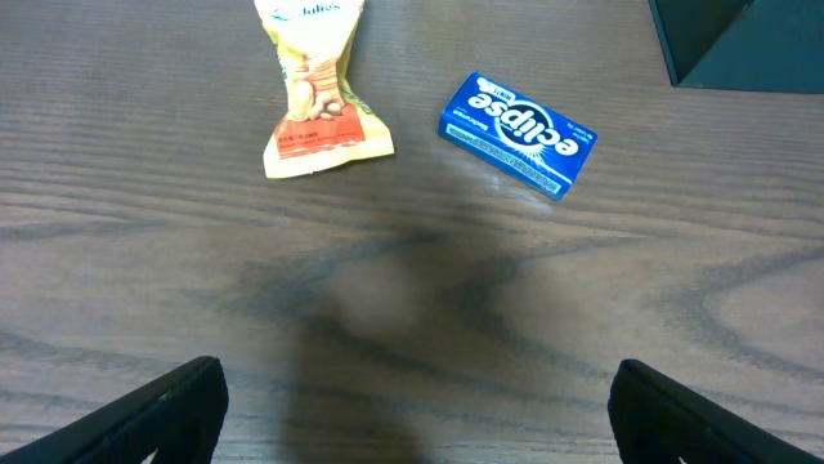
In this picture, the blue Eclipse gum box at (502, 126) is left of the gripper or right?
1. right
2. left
1
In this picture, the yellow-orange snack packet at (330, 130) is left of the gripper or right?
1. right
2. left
2
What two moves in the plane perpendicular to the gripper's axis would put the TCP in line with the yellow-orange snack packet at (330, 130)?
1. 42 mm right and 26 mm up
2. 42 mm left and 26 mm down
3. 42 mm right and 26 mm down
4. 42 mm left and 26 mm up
4
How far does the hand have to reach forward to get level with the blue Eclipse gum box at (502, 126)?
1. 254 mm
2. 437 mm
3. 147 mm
3
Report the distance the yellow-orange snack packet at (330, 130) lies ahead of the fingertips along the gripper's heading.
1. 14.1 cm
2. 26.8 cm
1
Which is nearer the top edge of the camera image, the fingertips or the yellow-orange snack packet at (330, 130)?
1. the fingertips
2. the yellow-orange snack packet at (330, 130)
2
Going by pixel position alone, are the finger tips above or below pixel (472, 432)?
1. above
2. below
1
